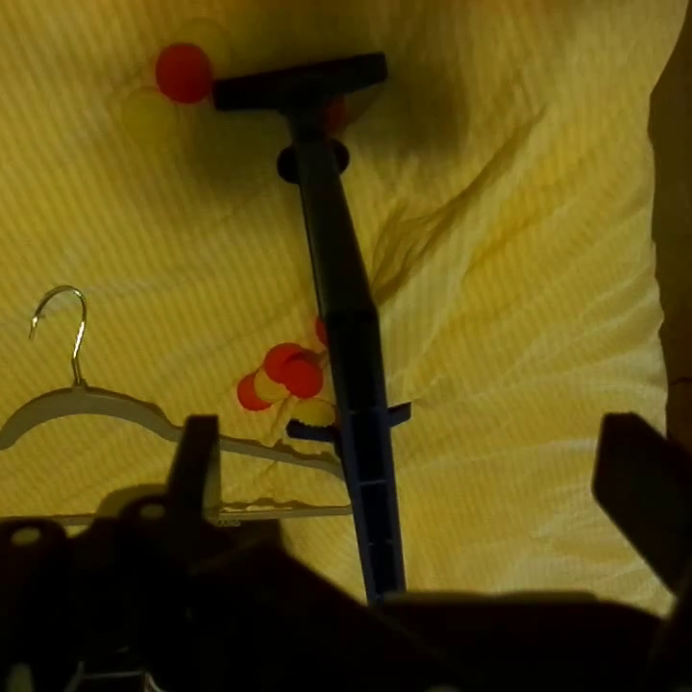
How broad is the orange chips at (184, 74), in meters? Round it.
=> Around 0.03 meters, I'd say.
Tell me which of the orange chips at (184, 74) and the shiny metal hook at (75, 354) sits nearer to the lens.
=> The orange chips is in front.
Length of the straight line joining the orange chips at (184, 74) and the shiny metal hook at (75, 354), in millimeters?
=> I'd say 202 millimeters.
